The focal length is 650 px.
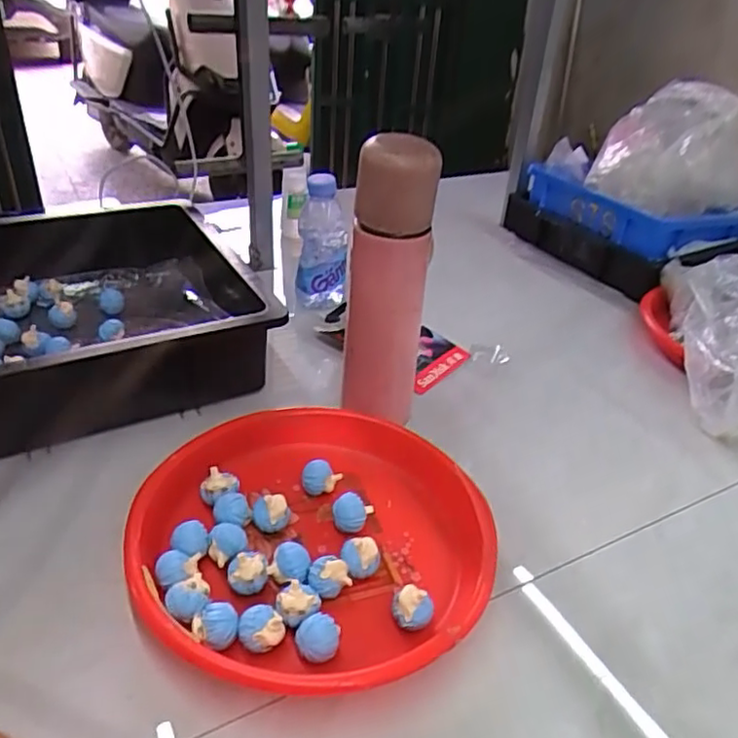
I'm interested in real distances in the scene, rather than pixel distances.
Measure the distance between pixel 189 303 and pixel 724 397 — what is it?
0.545 m

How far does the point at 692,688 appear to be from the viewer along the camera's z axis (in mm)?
419

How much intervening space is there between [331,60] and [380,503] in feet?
6.638

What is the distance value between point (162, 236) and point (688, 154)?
684mm

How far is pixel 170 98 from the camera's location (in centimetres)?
241.7

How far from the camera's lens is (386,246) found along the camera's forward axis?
500 millimetres

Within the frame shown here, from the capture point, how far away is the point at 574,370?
71.5cm

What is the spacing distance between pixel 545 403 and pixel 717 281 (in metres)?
0.245

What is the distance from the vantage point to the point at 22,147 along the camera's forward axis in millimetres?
1692

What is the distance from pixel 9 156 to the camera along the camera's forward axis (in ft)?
5.500

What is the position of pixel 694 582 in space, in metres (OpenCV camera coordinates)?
(0.245, 0.161, 0.486)

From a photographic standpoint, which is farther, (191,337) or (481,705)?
(191,337)

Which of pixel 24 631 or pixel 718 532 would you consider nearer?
pixel 24 631

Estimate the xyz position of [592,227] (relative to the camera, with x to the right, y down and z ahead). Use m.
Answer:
(0.304, -0.192, 0.877)

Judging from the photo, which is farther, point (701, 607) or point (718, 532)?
point (718, 532)

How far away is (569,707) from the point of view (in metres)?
0.401

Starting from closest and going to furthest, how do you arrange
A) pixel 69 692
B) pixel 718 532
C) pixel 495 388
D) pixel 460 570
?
1. pixel 69 692
2. pixel 460 570
3. pixel 718 532
4. pixel 495 388

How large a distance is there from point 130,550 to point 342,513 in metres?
0.149

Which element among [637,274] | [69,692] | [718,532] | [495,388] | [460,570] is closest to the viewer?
[69,692]

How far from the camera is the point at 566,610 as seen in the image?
1.499ft

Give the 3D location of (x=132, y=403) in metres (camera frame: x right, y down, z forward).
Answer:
(-0.206, 0.030, 0.564)

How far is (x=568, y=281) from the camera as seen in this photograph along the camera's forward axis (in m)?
0.873

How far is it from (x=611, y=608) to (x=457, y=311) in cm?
39.6
